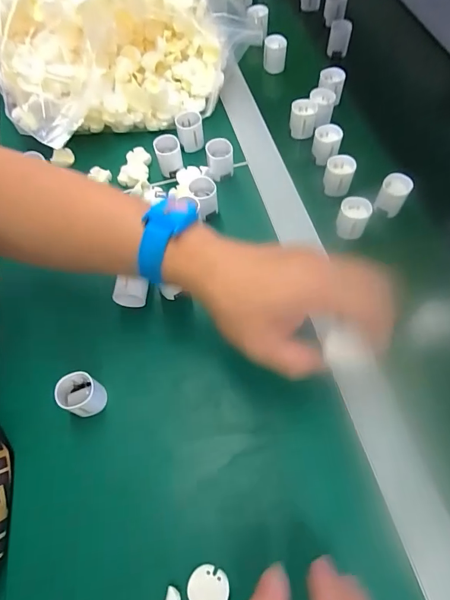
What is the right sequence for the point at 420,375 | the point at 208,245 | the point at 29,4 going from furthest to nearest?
the point at 420,375, the point at 29,4, the point at 208,245

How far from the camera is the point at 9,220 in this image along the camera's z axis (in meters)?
0.29

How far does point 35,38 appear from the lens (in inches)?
16.61

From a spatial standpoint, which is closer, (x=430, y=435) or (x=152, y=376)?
(x=152, y=376)

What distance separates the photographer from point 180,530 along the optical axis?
289mm

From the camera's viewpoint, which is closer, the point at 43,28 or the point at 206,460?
the point at 206,460

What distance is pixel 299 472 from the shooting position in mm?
300

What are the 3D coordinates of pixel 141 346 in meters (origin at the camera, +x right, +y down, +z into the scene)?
(-0.081, 0.045, 0.371)

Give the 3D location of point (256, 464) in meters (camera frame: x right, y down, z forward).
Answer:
(0.025, 0.131, 0.304)

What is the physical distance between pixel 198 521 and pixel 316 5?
74.5 cm

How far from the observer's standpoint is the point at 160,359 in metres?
0.36

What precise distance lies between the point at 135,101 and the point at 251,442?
0.41m

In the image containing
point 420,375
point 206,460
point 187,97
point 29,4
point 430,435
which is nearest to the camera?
point 206,460

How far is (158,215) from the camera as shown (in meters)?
0.26

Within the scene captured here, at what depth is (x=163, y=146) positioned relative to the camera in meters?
0.43

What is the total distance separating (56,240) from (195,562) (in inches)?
10.27

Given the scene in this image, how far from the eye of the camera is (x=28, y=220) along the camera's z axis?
29.1 centimetres

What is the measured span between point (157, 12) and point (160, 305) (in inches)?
13.51

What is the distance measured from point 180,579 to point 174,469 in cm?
7.3

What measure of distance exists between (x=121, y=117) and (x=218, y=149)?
5.15 inches

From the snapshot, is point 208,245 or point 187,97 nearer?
point 208,245

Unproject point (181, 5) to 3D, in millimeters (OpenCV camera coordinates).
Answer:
(-52, -353, 458)

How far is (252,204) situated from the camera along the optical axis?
1.602 feet
